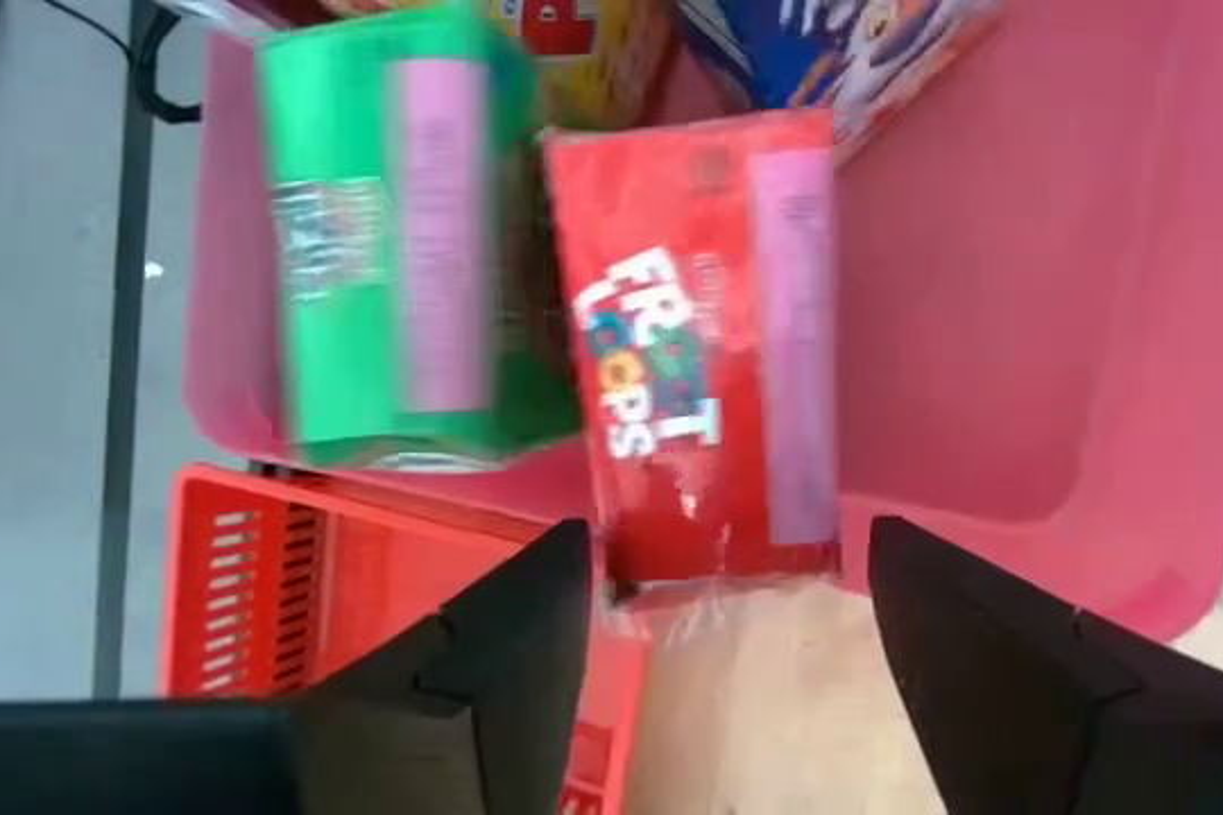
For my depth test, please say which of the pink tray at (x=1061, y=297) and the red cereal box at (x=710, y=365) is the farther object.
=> the pink tray
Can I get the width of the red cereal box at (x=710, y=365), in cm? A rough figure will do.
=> ~3 cm
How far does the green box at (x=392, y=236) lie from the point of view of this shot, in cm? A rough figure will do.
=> ~10 cm
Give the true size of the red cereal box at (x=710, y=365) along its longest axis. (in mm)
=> ~61 mm
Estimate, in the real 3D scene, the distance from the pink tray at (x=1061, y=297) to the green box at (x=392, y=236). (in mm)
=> ~175 mm
